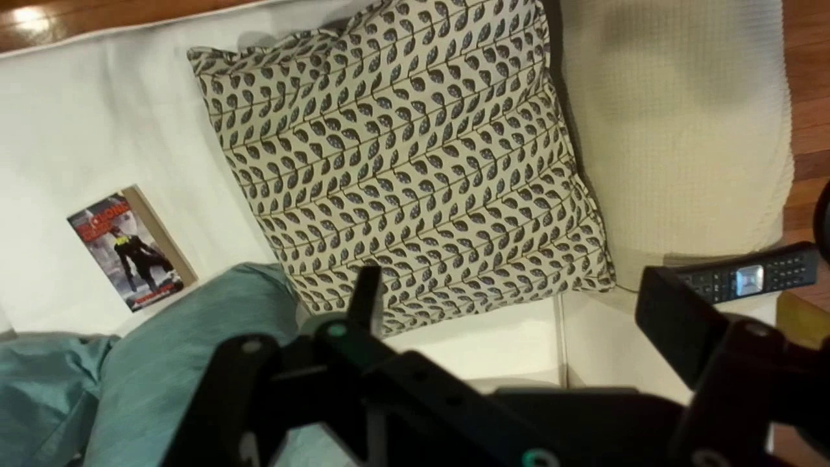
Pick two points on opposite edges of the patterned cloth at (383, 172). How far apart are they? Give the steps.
Actual size ≈ 40.3 cm
Edges: (250, 206), (566, 128)
Apparent size = √((566 − 250)² + (206 − 128)²) = 325 px
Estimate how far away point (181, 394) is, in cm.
63.3
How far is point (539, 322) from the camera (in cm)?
81.3
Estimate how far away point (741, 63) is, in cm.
50.8
